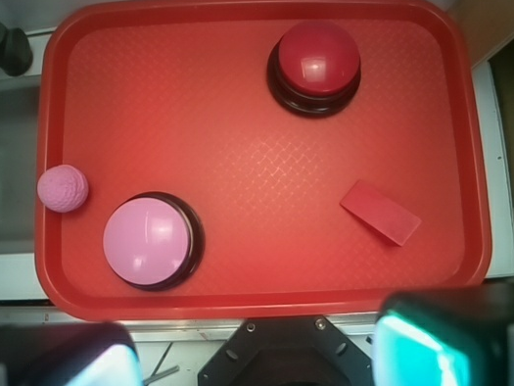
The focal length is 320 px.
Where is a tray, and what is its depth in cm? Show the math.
Pixel: (157, 101)
Opposite edges: (38, 163), (480, 147)
Size in pixels = √((480 - 38)² + (163 - 147)²) = 442 px
Physical size ≈ 47.1 cm
Depth = focal length × physical size / size in pixels = 320 × 47.1 / 442 = 34.1 cm
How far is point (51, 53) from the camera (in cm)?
34.2
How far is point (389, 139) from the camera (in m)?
0.345
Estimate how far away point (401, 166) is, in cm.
34.3
